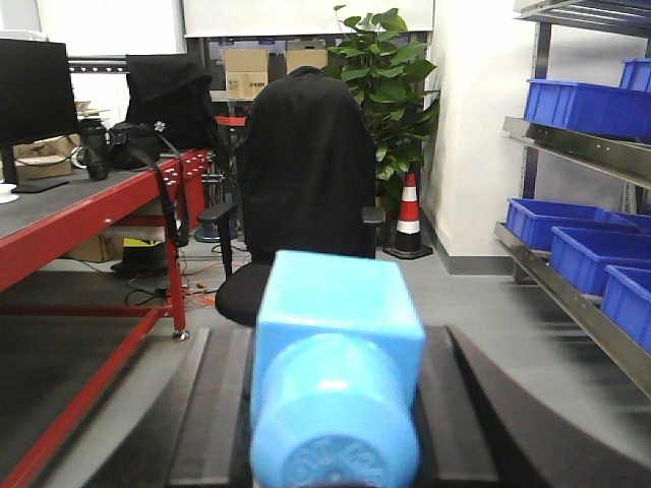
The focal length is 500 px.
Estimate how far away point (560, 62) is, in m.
2.449
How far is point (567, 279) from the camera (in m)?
1.957
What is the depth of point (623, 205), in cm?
260.6
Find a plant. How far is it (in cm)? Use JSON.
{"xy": [392, 71], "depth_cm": 272.3}
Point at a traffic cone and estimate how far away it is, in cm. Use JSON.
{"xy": [408, 216], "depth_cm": 301.8}
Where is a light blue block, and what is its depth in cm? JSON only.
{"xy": [336, 336], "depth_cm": 8.2}
